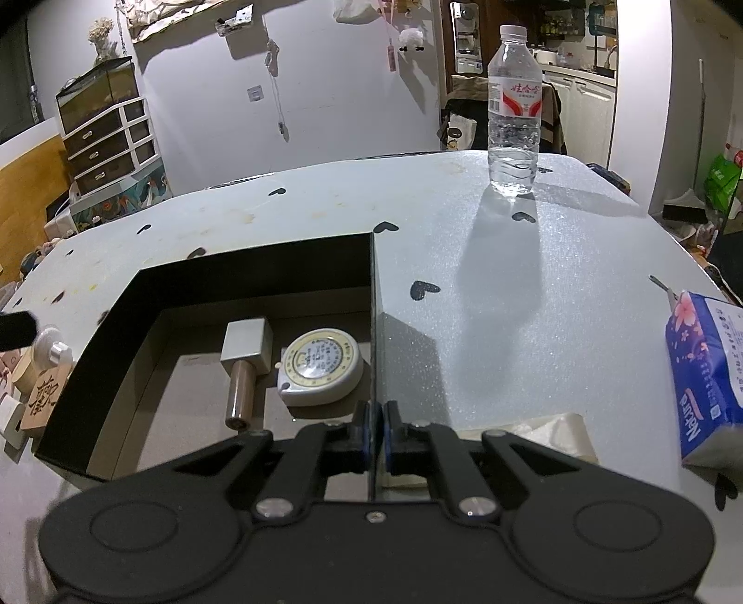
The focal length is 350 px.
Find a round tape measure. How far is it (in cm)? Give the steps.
Pixel: (321, 368)
Edges: (278, 375), (361, 358)
Span in pixels = sqrt((361 - 278)**2 + (375 - 358)**2) = 85 px
Actual span ~ 5.4 cm
Depth = focal length * actual span / span in pixels = 350 * 5.4 / 85 = 22.2 cm
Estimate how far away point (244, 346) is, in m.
0.224
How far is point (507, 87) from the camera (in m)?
0.315
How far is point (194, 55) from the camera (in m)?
0.860
